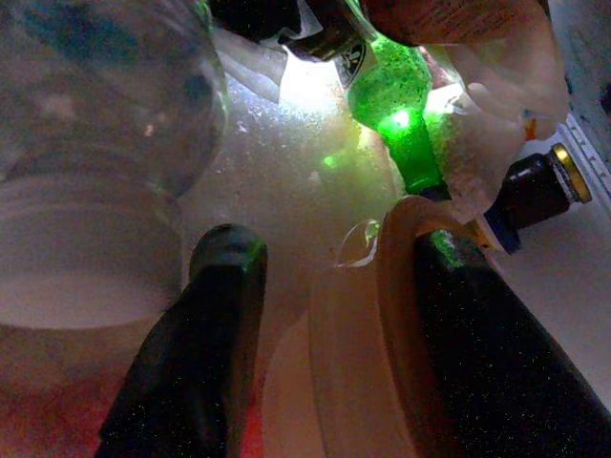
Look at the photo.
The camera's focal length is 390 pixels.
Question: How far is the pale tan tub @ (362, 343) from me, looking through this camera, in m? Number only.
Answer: 0.076

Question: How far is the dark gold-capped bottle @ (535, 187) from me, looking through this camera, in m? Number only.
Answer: 0.401

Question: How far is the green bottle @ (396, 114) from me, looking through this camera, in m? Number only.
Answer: 0.307

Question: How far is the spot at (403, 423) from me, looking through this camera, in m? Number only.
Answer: 0.066

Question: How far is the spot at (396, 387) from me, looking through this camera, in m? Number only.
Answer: 0.069

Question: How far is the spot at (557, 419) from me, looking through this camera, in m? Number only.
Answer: 0.051

